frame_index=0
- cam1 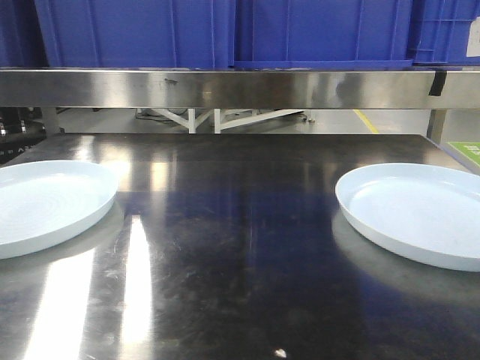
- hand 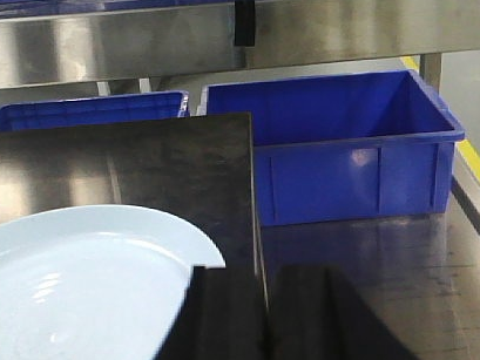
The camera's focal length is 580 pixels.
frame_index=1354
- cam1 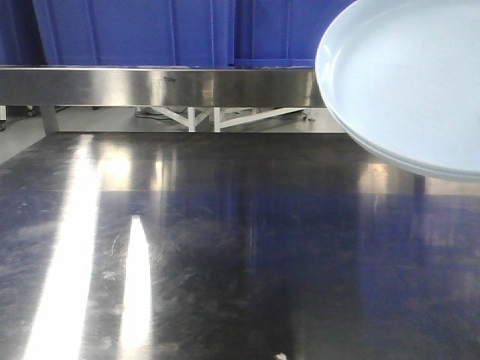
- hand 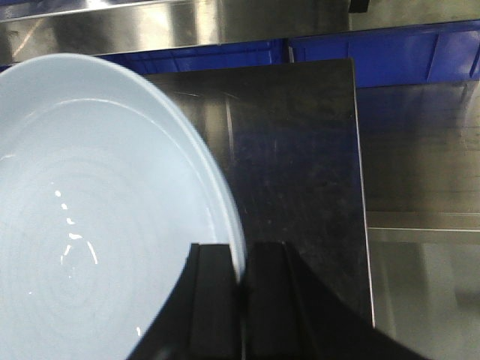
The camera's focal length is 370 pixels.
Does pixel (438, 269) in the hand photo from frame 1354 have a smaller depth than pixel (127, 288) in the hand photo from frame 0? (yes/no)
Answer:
no
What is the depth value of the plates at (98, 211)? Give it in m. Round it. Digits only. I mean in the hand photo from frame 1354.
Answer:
0.16
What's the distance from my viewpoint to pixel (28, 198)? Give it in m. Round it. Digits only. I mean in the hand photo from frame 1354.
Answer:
0.17
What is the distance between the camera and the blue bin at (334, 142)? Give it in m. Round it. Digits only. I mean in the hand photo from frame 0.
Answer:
1.06
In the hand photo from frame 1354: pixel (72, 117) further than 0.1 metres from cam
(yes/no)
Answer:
yes
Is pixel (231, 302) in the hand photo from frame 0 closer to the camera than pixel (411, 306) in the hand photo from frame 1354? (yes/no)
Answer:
yes
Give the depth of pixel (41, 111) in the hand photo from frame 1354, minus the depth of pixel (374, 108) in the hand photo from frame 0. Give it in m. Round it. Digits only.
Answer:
-1.10
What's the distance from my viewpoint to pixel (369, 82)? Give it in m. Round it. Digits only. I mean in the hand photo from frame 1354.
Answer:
1.03
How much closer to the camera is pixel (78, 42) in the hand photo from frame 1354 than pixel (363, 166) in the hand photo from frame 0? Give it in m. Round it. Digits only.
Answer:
0.63
